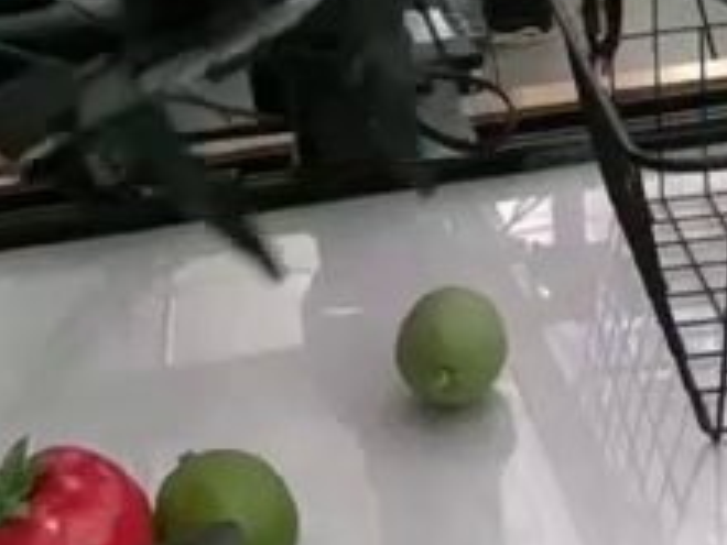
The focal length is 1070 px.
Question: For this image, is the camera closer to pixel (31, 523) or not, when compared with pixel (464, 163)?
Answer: Yes

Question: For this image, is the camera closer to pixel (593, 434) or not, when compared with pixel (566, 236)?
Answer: Yes

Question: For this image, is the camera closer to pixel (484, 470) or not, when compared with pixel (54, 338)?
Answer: Yes

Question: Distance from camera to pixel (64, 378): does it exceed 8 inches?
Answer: Yes

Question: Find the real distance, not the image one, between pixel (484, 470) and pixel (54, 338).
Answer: 10.5 inches

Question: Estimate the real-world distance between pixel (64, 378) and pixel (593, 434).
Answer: 10.2 inches

